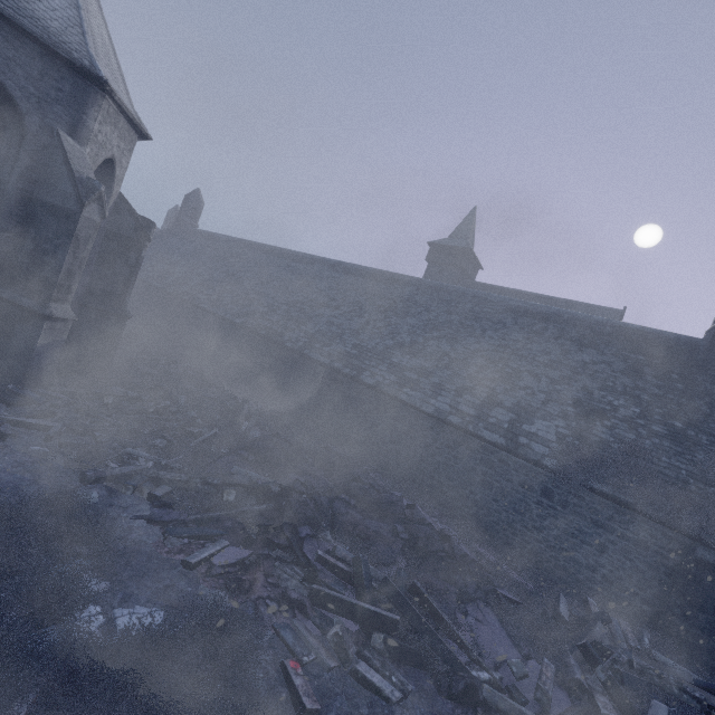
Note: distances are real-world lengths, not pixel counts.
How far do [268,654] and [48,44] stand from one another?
11654 millimetres

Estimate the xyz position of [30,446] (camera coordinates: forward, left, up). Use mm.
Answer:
(6867, 6277, -1706)

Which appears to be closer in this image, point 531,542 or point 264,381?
point 531,542

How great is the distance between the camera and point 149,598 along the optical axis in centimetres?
471

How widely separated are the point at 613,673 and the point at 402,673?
12.3 ft

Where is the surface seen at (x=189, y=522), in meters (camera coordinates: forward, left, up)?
(6.39, 3.00, -2.94)

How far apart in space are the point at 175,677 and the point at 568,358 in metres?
14.6

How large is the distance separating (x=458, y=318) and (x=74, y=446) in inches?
585

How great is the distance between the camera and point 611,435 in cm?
1080

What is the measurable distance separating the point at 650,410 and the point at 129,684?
46.1 feet

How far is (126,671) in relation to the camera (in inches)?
136

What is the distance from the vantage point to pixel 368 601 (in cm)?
567

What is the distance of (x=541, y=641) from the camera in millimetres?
6668

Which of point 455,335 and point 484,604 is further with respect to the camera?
point 455,335

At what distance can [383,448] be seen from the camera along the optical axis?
43.5ft

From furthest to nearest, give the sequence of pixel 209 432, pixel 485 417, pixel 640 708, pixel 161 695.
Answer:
pixel 485 417 > pixel 209 432 > pixel 640 708 > pixel 161 695

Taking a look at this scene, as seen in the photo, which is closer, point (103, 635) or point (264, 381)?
point (103, 635)

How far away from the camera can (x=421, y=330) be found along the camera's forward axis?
1652 centimetres

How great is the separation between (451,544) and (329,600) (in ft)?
11.9

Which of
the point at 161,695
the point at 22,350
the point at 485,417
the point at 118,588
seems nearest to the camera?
the point at 161,695

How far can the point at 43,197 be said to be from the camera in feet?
26.2

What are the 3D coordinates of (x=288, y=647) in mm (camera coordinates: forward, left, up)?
(4727, 908, -3833)

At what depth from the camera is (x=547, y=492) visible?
10227 millimetres
